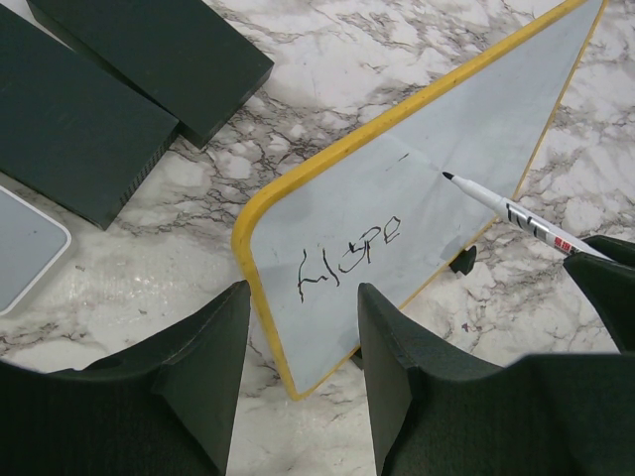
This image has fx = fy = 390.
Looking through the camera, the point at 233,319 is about 0.121 m away.
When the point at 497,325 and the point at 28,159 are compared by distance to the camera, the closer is the point at 28,159.
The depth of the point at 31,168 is 0.259 m.
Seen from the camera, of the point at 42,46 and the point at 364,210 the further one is the point at 42,46.
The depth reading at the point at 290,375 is 0.249 m.
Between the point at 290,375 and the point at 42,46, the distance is 0.289 m.
